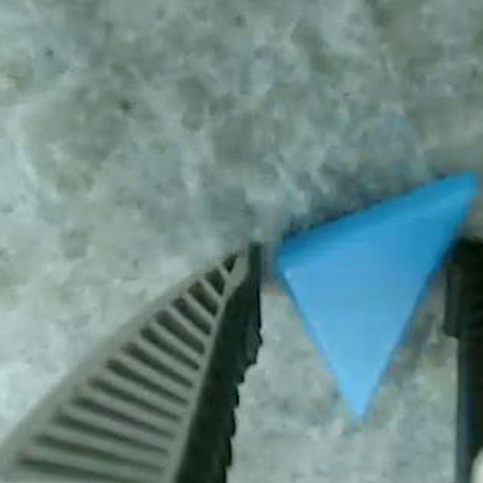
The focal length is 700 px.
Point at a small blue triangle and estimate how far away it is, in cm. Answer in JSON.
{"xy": [357, 273], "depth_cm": 10.8}
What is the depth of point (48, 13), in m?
0.097
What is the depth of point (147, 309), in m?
0.101
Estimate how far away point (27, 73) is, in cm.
10.0
